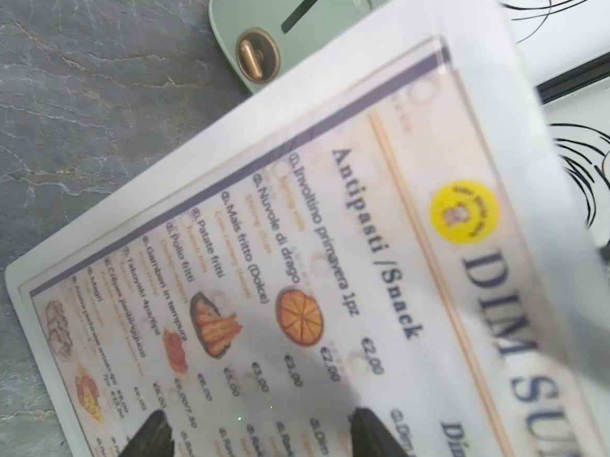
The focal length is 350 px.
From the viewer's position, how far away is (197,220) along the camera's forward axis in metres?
0.108

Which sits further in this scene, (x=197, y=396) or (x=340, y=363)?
(x=197, y=396)

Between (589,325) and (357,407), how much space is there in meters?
0.055

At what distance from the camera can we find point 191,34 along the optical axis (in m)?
0.285

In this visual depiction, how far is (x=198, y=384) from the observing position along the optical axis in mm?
120

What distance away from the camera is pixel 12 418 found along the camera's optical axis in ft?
0.506

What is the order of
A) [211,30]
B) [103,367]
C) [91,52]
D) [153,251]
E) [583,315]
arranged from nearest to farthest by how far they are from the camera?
[583,315]
[153,251]
[103,367]
[91,52]
[211,30]

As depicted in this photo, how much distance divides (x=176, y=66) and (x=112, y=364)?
0.219 m

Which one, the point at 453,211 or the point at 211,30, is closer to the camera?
the point at 453,211

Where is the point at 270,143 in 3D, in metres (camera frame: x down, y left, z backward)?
(-0.022, 0.010, -0.096)

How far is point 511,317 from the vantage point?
0.082 m

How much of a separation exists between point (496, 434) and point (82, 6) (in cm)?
30.4

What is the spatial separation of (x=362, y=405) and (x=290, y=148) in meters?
0.068

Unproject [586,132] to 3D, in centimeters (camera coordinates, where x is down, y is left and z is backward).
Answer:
(-17.4, -52.4, -73.5)

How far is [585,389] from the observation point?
7.8cm

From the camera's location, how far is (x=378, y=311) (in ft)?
0.308

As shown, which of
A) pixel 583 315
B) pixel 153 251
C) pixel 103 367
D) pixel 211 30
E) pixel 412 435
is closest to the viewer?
pixel 583 315

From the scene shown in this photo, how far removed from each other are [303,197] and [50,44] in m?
0.219

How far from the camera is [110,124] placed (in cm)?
21.9

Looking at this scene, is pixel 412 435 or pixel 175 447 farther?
pixel 175 447

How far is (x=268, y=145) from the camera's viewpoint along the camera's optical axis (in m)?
0.096

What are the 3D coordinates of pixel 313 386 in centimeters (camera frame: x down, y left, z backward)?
(4.3, -0.2, -10.4)

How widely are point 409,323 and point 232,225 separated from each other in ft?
0.177
